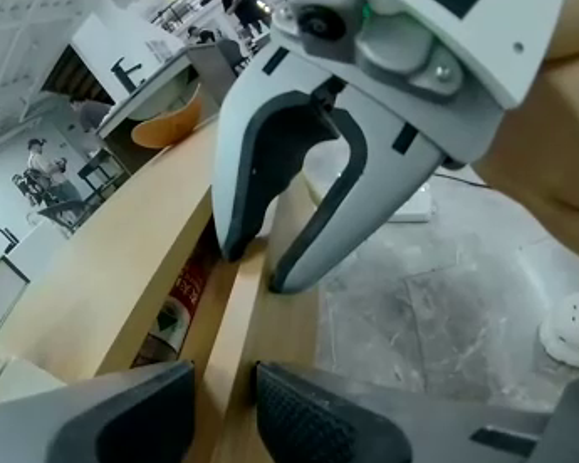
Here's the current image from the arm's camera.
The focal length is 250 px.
If I drew a straight line from the drawer near 235,319 to point 39,98, how long would it be (cm)? Answer in JSON.
=> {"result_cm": 597.8}
Please give distance of point 220,366 from point 47,175. Give it in cm. Answer in JSON.
=> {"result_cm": 393.7}
How much distance lies between point 244,280 and point 356,62, point to point (cm)? Answer in JSON.
=> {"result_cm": 11.0}
whether the drawer near 235,319 is farther from the viewer than point 47,175
Answer in JSON.
=> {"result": false}
